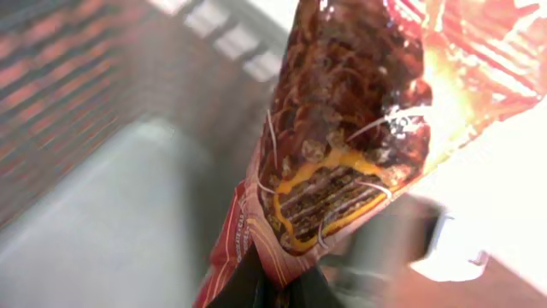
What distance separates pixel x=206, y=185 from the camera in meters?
about 0.416 meters

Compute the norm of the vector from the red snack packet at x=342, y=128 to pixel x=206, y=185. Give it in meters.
about 0.381 meters

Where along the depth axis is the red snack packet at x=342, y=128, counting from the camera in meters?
about 0.058 meters

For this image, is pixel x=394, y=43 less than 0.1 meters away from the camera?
yes

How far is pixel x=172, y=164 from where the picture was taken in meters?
about 0.406 meters

